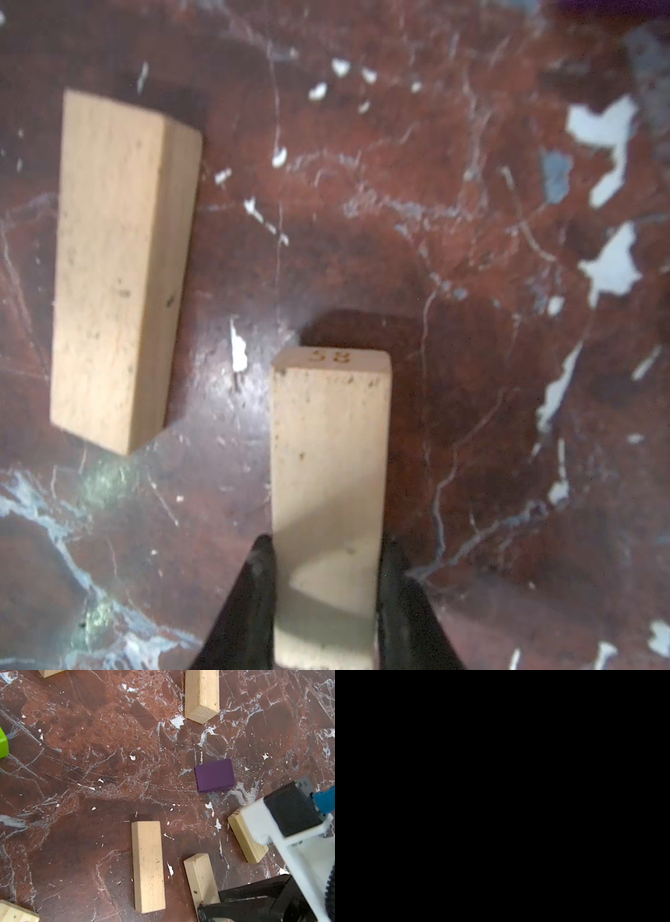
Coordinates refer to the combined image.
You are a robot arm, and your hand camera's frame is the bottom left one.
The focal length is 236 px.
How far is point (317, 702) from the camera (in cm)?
45.4
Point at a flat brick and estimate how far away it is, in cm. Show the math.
Pixel: (147, 866)
Endpoints: (133, 868), (163, 866)
Size in pixels = √((163 - 133)² + (868 - 866)²) = 30 px
Physical size ≈ 2.8 cm
Depth = focal length · physical size / size in pixels = 236 · 2.8 / 30 = 22.0 cm
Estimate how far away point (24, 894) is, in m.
0.178
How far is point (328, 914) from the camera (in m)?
0.143
